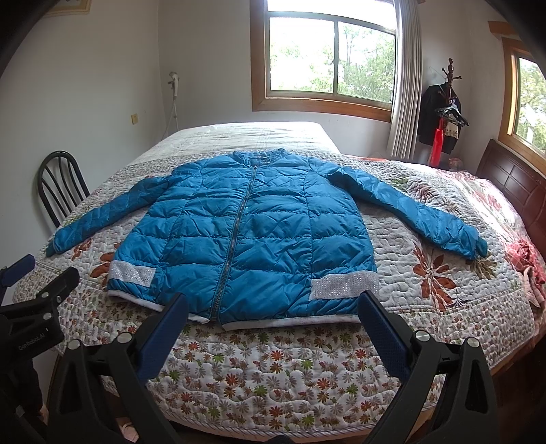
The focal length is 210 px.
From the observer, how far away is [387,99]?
1.71 metres

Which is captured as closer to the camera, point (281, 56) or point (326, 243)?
point (326, 243)

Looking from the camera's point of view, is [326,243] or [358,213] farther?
[358,213]

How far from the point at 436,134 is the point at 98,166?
10.046ft

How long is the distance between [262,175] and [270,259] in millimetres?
312

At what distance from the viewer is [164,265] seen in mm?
306

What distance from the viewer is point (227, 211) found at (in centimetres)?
39.7

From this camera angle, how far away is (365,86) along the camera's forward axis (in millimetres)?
1654

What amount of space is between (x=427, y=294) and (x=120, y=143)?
78.31 inches

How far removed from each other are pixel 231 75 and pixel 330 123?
3.577 ft

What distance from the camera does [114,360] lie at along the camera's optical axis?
0.05 metres

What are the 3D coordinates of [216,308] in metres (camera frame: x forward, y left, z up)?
(0.242, 0.069, -0.094)

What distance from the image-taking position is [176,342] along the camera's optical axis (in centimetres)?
21.5

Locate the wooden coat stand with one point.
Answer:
[440, 115]

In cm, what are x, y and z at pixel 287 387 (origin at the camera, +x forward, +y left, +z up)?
(17.7, -1.6, -16.3)

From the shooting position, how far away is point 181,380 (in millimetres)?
177

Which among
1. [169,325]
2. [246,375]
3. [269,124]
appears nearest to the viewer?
[169,325]

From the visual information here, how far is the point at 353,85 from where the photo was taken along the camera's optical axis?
5.483ft
